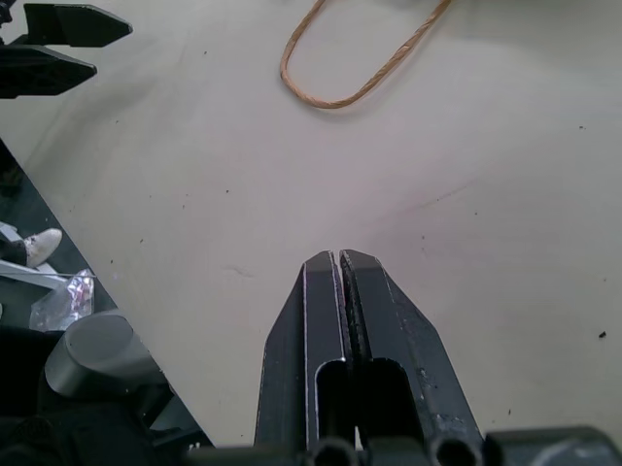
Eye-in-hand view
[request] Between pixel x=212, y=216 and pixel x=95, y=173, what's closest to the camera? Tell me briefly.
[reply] Comparing pixel x=212, y=216 and pixel x=95, y=173, the smaller distance from the camera belongs to pixel x=212, y=216.
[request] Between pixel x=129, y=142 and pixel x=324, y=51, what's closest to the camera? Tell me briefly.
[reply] Comparing pixel x=129, y=142 and pixel x=324, y=51, the smaller distance from the camera belongs to pixel x=324, y=51.
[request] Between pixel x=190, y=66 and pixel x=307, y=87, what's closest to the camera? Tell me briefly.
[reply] Comparing pixel x=190, y=66 and pixel x=307, y=87, the smaller distance from the camera belongs to pixel x=307, y=87.
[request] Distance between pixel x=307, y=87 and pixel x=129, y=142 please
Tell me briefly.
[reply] Straight-line distance, pixel x=307, y=87 to pixel x=129, y=142: 124 millimeters.
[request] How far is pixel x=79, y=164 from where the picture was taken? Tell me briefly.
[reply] Seen from the camera, pixel x=79, y=164 lies at a depth of 255 millimeters.
